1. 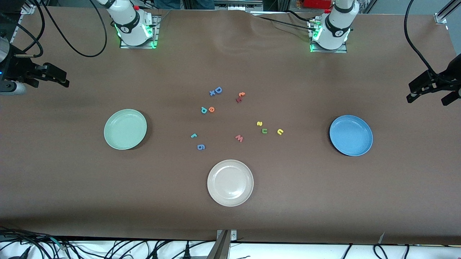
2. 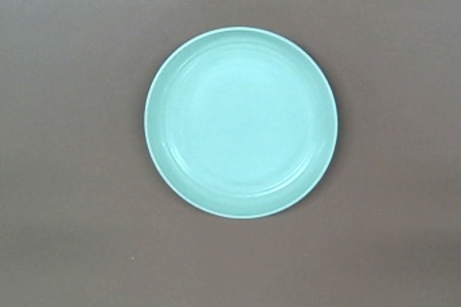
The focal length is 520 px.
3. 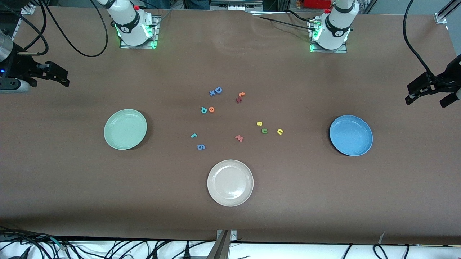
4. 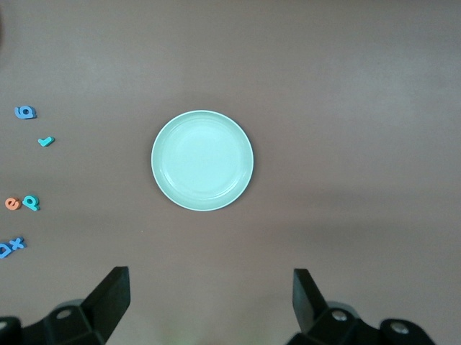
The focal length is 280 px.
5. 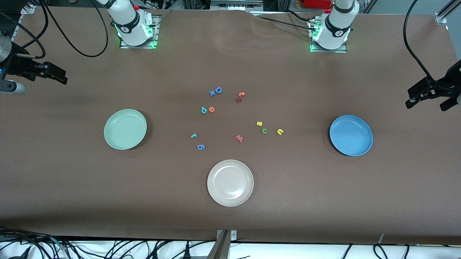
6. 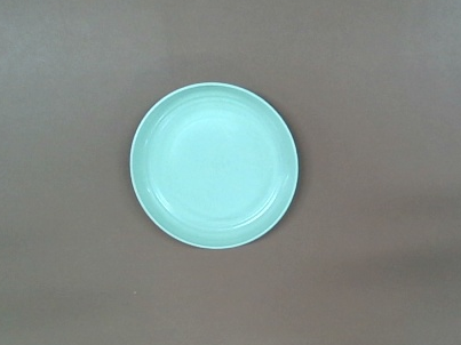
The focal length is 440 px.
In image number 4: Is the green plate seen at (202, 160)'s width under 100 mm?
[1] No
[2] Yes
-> 1
